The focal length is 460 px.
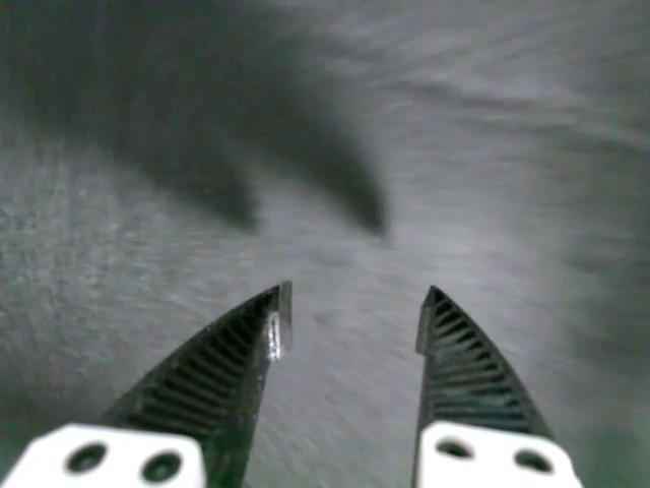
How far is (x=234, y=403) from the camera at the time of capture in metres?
0.09

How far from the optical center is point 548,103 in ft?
0.40

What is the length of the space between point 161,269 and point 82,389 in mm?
59

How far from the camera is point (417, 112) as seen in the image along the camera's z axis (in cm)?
12.4

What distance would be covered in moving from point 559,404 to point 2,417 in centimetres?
20.4

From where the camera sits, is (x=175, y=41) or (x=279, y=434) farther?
(x=279, y=434)

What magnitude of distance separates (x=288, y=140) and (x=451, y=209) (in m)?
0.05

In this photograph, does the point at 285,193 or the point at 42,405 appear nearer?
the point at 285,193

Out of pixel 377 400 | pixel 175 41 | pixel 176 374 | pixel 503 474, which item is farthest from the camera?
pixel 377 400

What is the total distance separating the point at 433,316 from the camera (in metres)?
0.11

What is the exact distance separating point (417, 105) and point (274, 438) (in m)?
0.13

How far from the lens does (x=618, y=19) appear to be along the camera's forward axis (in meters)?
0.11

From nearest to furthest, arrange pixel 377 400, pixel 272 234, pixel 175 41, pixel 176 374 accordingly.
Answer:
pixel 176 374 → pixel 175 41 → pixel 272 234 → pixel 377 400

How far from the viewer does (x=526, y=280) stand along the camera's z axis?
14.6 centimetres

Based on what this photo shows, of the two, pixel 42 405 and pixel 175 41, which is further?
pixel 42 405

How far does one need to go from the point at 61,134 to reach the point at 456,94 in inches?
4.23

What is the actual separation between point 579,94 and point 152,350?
0.15 m

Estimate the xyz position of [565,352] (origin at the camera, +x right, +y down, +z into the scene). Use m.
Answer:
(0.082, 0.037, 0.158)

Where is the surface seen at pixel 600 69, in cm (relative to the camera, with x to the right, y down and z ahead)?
(7.2, -4.5, 11.9)

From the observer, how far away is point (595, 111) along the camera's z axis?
124mm

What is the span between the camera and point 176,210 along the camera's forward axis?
0.14 meters

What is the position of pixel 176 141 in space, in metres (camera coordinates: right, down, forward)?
(-0.041, -0.028, 0.127)

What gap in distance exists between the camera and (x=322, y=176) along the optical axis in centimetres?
13.1
